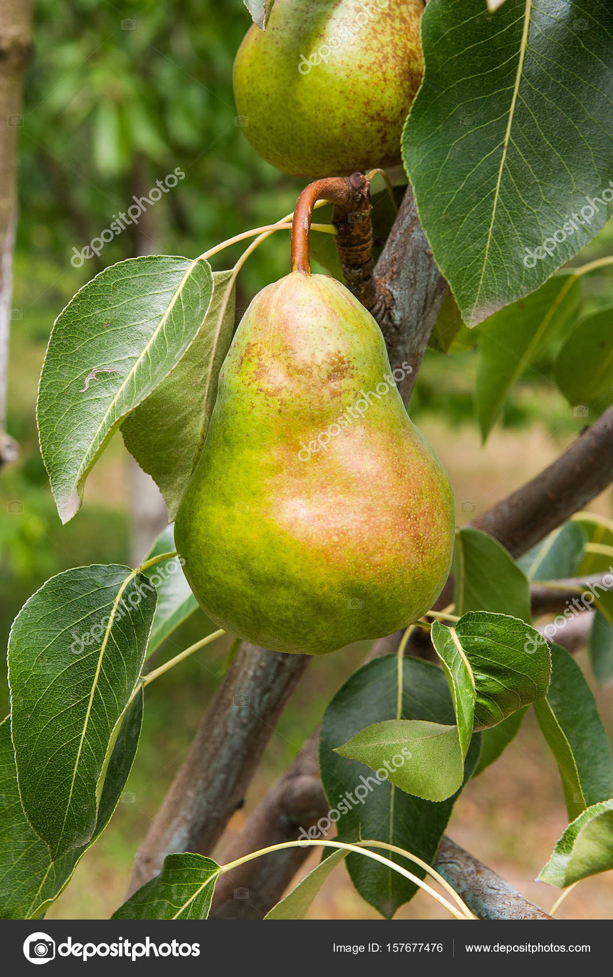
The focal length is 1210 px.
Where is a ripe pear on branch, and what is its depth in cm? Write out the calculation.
Pixel: (311, 475)
Edge pixels: (304, 193), (319, 651)
Size in the image = √((319 - 304)² + (651 - 193)²) = 458 px
Physical size ≈ 11.7 cm
Depth = focal length × physical size / size in the image = 1210 × 11.7 / 458 = 30.9 cm
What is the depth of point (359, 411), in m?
0.313
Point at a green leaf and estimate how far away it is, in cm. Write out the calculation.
Pixel: (73, 692)
Edge pixels: (53, 856), (97, 566)
Size in the image = √((97 - 53)² + (856 - 566)²) = 293 px
Physical size ≈ 8.2 cm
Depth = focal length × physical size / size in the image = 1210 × 8.2 / 293 = 33.9 cm
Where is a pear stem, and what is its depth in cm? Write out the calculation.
Pixel: (307, 204)
Edge pixels: (291, 266), (354, 173)
Size in the image = √((354 - 291)² + (266 - 173)²) = 112 px
Physical size ≈ 2.9 cm
Depth = focal length × physical size / size in the image = 1210 × 2.9 / 112 = 31.3 cm
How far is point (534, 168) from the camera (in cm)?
31.3
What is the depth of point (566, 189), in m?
0.313
